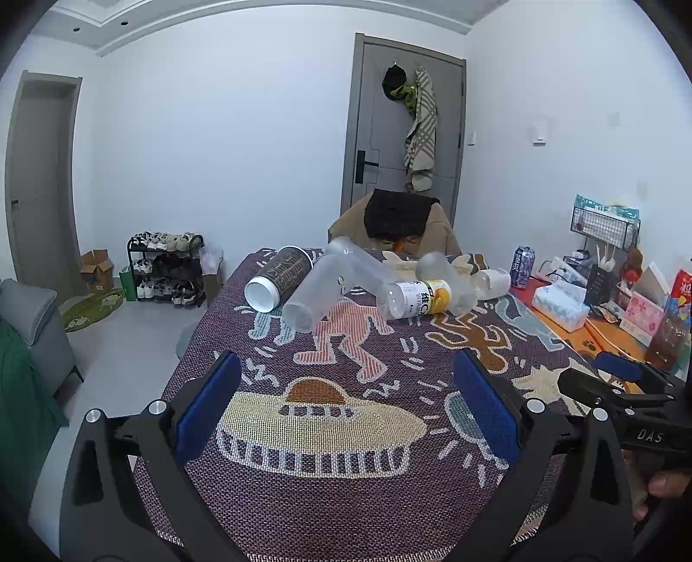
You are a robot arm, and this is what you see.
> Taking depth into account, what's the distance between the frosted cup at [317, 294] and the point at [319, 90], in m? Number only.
1.69
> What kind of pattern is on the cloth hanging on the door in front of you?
A checked pattern
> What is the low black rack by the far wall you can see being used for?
Storing shoes
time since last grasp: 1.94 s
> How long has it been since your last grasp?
1.94 s
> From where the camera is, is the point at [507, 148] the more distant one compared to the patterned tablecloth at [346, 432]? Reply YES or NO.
YES
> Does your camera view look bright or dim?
The view is bright, with the room evenly lit.
